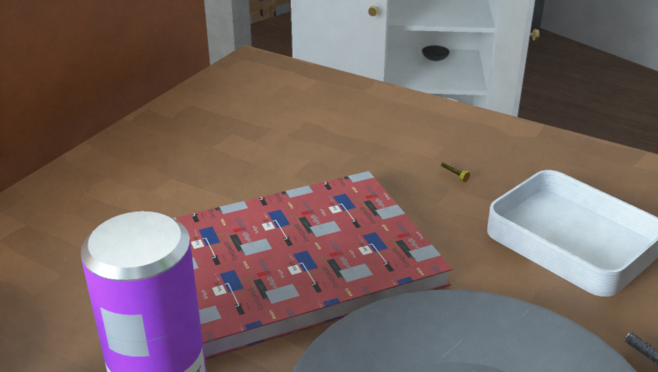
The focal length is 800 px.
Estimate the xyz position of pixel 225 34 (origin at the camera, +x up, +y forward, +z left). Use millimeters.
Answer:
(413, 2178, 282)

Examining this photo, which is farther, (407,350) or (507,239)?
(507,239)

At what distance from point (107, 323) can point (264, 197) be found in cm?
24.8

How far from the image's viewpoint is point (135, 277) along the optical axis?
37.6 cm

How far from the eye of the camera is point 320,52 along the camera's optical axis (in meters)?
2.25

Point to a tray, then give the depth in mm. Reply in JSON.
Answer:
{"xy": [576, 231], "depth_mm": 614}

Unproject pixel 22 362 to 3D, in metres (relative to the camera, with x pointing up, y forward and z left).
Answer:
(-0.112, 0.507, 0.194)

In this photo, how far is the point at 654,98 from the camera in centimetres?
274.4

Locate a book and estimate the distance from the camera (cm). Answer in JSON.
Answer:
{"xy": [303, 260], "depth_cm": 56.7}

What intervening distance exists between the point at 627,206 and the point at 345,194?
0.707 feet

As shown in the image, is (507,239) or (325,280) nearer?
(325,280)

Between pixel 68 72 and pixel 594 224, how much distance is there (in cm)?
50.2

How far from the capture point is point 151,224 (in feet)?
1.33

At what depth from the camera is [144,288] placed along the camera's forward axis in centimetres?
38.1

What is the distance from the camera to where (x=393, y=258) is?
0.57m

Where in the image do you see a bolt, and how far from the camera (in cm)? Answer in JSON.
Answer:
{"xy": [462, 175], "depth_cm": 67.0}

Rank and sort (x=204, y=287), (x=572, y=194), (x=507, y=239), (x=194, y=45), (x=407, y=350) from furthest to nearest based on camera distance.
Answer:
1. (x=194, y=45)
2. (x=572, y=194)
3. (x=507, y=239)
4. (x=204, y=287)
5. (x=407, y=350)

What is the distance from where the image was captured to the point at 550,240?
1.983ft

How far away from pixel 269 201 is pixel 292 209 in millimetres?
21

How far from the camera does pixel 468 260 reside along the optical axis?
1.935 feet
